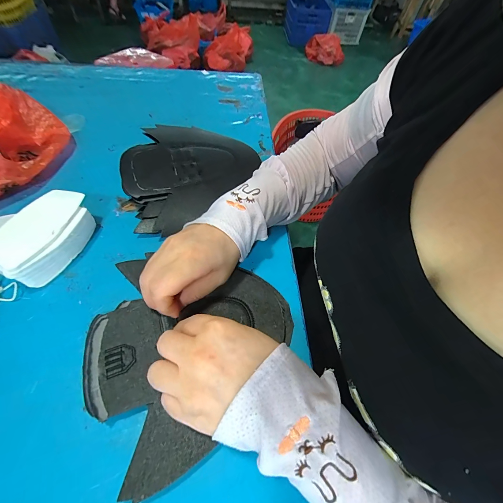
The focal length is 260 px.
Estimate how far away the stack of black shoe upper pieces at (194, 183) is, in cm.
38.0
